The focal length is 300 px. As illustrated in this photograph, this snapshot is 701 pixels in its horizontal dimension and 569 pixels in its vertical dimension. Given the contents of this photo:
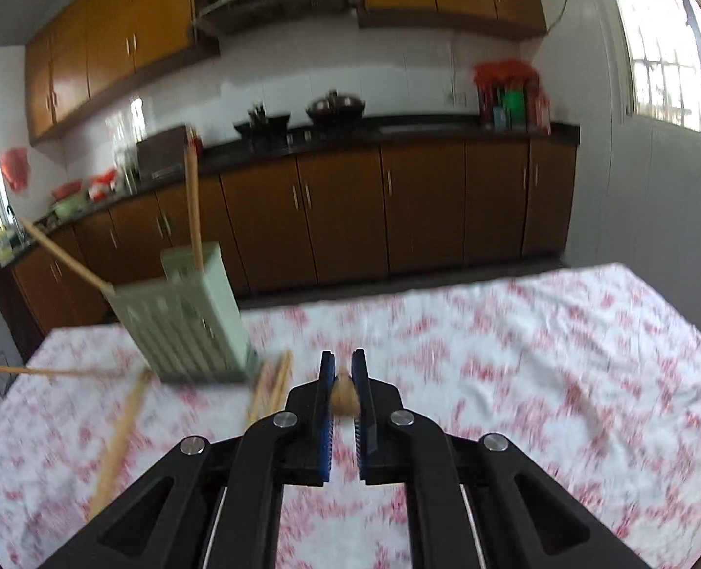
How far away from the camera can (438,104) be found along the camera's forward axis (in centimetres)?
161.1

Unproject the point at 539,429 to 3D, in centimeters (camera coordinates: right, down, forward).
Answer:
(17.3, 13.2, 21.2)

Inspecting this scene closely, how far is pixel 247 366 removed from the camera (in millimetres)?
309

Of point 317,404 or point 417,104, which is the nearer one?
point 317,404

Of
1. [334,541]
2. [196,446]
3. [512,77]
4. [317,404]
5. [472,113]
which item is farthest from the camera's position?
[472,113]

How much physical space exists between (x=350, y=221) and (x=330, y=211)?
0.344 feet

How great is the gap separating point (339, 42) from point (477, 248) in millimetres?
1477

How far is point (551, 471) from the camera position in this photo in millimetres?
173

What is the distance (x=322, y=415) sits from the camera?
7.9cm

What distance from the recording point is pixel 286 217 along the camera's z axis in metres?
1.383

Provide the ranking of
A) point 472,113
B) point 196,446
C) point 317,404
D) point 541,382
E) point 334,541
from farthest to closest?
point 472,113 > point 541,382 > point 334,541 > point 317,404 > point 196,446

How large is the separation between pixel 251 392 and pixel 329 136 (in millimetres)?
1331

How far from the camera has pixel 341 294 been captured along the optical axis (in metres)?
1.556

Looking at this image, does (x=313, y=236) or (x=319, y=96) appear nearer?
(x=313, y=236)

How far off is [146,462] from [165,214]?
1.429 meters

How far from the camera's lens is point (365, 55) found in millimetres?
1444

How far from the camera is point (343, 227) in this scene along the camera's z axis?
56.27 inches

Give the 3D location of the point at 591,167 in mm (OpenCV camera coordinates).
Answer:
(1314, -634, 1159)

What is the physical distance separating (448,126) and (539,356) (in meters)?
1.700

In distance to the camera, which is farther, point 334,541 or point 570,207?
point 570,207

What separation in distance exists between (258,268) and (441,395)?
1.375 m

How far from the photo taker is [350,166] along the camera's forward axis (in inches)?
50.43

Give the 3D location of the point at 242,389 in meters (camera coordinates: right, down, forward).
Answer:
(-0.117, 0.115, 0.301)
